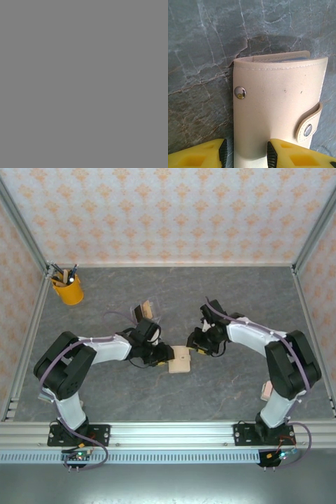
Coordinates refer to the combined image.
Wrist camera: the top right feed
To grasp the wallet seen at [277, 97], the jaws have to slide right.
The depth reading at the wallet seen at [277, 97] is 8.0 cm.
